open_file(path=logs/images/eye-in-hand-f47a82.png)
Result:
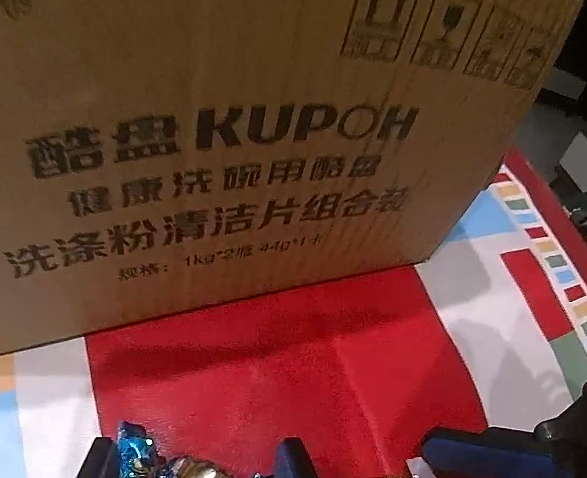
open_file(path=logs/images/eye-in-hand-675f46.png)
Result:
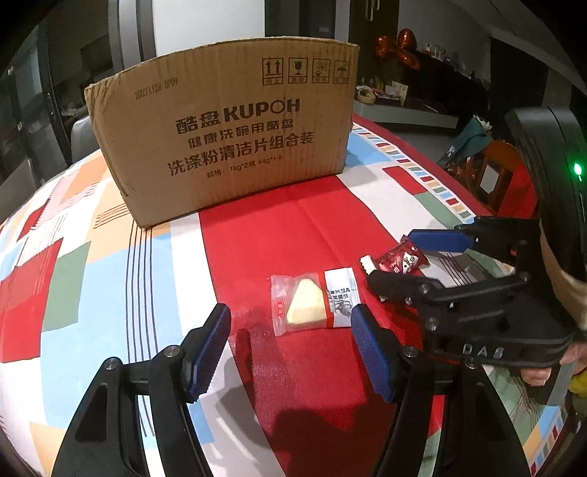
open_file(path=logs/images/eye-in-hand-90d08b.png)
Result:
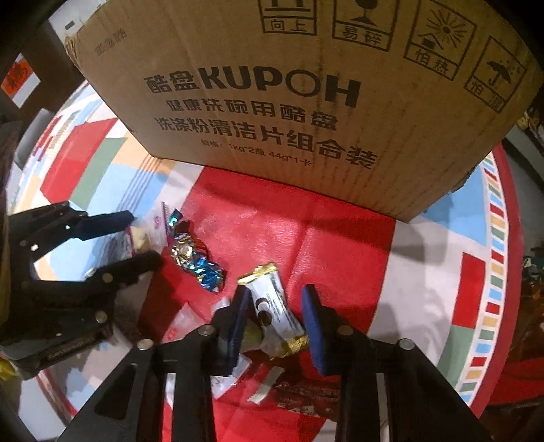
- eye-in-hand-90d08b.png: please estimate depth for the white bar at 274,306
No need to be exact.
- Approx. 0.12 m.
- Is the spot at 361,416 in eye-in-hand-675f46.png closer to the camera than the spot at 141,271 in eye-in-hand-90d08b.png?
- Yes.
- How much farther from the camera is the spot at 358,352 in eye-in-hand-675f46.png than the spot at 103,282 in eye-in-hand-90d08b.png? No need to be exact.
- 0.04 m.
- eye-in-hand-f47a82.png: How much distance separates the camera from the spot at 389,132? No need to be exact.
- Approx. 0.12 m.
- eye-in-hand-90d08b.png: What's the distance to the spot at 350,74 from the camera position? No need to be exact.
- Approx. 0.05 m.
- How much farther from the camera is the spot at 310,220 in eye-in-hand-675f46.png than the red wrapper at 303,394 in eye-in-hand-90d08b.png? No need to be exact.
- 0.11 m.
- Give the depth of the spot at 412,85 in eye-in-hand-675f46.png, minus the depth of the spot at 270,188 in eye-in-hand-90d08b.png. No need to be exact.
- 1.75 m.
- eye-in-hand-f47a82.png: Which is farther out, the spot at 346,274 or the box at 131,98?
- The spot at 346,274.
